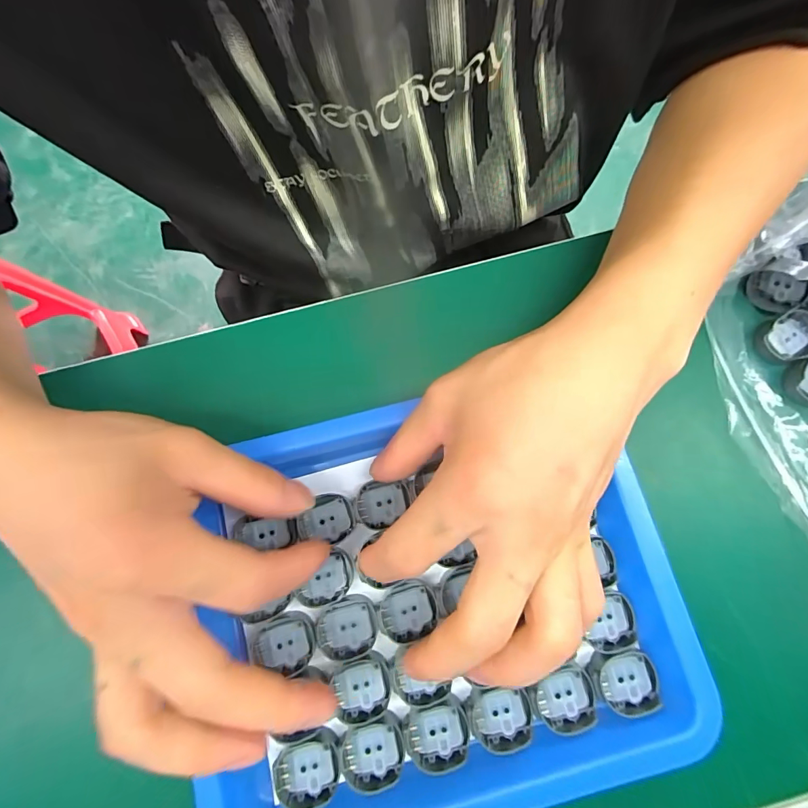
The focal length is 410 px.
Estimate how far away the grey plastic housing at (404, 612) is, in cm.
19.8
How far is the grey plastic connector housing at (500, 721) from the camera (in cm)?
18.6
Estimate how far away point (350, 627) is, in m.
0.193
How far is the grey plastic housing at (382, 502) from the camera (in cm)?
20.9
